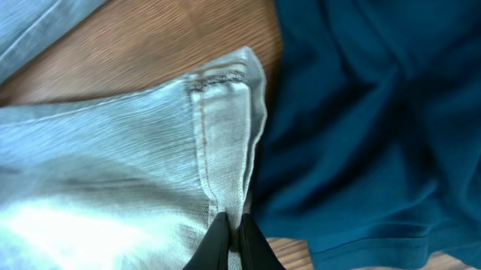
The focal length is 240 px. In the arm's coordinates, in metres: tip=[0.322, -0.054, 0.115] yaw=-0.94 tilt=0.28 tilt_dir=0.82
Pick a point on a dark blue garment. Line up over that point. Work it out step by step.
Dark blue garment: at (368, 190)
Going straight down, the gripper lands at: (246, 153)
Gap right in the picture ≈ 0.102 m
Gap up in the picture ≈ -0.027 m
Picture right, in the arm's axes = (cos(yaw), sin(yaw)) = (cos(-0.94), sin(-0.94)) = (0.590, -0.808)
Picture up, in the arm's axes = (-sin(yaw), cos(yaw)) = (0.808, 0.590)
Move = gap right × picture right + gap up × picture up = 0.102 × (0.590, -0.808) + (-0.027) × (0.808, 0.590) = (0.038, -0.098) m
Target = tip + move = (0.322, -0.054) + (0.038, -0.098) = (0.360, -0.152) m
Length of the move = √(0.038² + (-0.098)²) = 0.105 m
Already lined up (within 0.02 m)? 0.105 ≥ 0.02, so no
